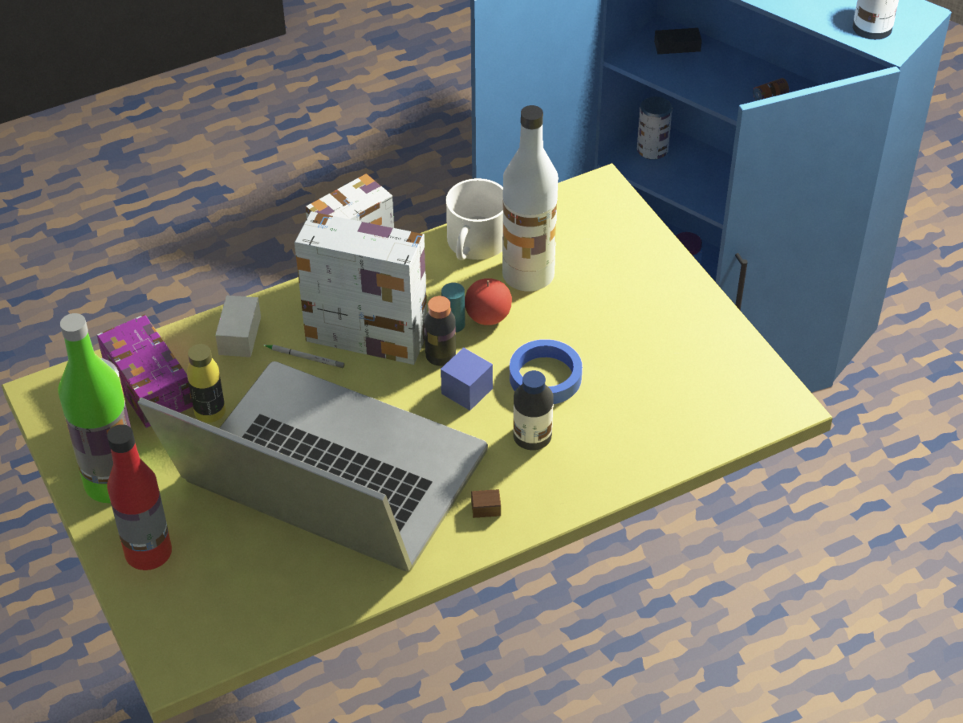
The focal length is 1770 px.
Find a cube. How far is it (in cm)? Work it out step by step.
Pixel: (466, 378)
Edge pixels: (444, 365), (489, 391)
Span in pixels = √((489 - 444)² + (391 - 365)²) = 52 px
Actual span ≈ 7.2 cm
Distance from the camera = focal length · actual span / span in pixels = 1770 · 7.2 / 52 = 245.1 cm
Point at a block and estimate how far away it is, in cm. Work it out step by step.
Pixel: (238, 326)
Edge pixels: (230, 355), (245, 296)
Span in pixels = √((245 - 230)² + (355 - 296)²) = 61 px
Actual span ≈ 8.7 cm
Distance from the camera = focal length · actual span / span in pixels = 1770 · 8.7 / 61 = 252.4 cm
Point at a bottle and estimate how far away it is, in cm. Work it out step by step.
Pixel: (533, 412)
Edge pixels: (513, 409), (552, 410)
Span in pixels = √((552 - 513)² + (410 - 409)²) = 39 px
Actual span ≈ 5.1 cm
Distance from the camera = focal length · actual span / span in pixels = 1770 · 5.1 / 39 = 231.5 cm
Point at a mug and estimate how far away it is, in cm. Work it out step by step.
Pixel: (475, 218)
Edge pixels: (474, 179), (474, 259)
Span in pixels = 259 - 179 = 80 px
Actual span ≈ 12.0 cm
Distance from the camera = focal length · actual span / span in pixels = 1770 · 12.0 / 80 = 265.5 cm
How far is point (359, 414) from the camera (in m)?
2.39
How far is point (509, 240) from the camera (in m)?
2.50
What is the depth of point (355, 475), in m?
2.31
